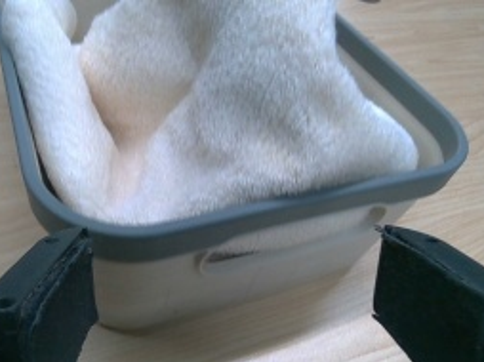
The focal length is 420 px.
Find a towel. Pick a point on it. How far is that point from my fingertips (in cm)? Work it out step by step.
Where the fingertips would meet: at (227, 256), depth ≈ 11.4 cm
Towel: at (202, 111), depth ≈ 15.4 cm
Ahead = object depth - fingertip depth = 15.4 - 11.4 = 4.0 cm
Right of the fingertips ≈ -0.6 cm
Down from the fingertips ≈ -5.1 cm
Total distance = sqrt(ahead^2 + right^2 + down^2) = sqrt(4.0^2 + (-0.6)^2 + (-5.1)^2) = 6.5 cm
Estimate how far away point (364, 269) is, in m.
0.248
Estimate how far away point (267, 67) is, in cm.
13.3
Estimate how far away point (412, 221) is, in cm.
28.0
